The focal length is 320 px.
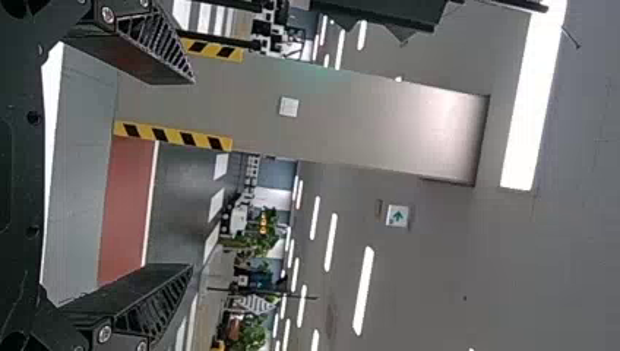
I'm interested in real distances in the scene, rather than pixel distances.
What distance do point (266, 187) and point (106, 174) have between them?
9.107 meters

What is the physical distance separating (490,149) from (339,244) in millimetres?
4235

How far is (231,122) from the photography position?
7.273 ft

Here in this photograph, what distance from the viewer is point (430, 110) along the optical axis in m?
2.389

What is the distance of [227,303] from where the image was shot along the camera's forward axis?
1024.0cm

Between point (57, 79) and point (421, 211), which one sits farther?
point (421, 211)

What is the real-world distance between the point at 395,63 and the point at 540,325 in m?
3.719

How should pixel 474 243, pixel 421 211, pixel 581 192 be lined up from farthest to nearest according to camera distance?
pixel 421 211
pixel 474 243
pixel 581 192

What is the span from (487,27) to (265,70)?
1.886 metres

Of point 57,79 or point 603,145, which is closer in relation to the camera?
point 57,79

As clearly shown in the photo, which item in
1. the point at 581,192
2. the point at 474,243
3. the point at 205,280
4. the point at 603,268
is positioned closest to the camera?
the point at 603,268

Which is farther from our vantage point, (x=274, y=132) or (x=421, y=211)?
(x=421, y=211)

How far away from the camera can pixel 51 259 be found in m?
1.673

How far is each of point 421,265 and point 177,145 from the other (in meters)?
3.091

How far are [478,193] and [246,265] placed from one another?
9703 mm

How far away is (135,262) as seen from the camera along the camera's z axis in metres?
2.995

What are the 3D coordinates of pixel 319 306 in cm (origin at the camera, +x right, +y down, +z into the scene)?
(19.6, 285.6, 681.5)

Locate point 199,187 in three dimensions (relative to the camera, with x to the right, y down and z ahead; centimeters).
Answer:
(-189.4, 23.4, 540.6)

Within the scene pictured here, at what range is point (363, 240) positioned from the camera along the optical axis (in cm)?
489.5

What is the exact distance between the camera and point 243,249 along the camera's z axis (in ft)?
29.472

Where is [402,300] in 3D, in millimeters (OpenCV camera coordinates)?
(987, 1350, 3365)

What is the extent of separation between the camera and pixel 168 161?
3.578 meters

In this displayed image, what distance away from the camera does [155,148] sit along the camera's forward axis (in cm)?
310.9
